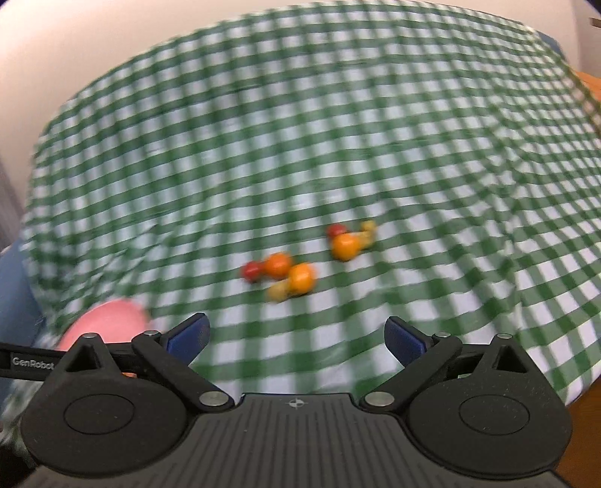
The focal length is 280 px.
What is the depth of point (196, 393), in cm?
5.8
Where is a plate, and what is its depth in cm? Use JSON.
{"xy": [109, 323], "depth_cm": 38.0}
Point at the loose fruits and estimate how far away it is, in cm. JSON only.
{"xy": [299, 278], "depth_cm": 36.7}
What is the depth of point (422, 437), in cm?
4.2
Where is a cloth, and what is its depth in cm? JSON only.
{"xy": [338, 131], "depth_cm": 56.4}
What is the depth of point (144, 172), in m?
0.576
